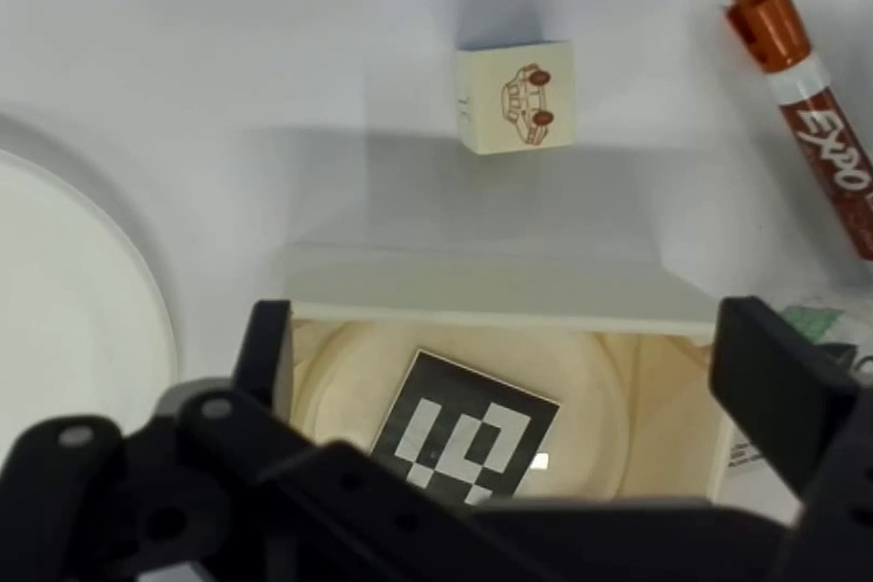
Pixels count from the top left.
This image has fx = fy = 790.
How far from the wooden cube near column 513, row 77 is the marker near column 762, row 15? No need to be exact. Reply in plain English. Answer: It comes to 8cm.
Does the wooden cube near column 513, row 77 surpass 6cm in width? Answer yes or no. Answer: no
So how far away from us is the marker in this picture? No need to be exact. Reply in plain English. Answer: The camera is 24cm from the marker.
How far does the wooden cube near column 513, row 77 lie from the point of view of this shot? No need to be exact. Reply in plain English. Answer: That's 23cm.
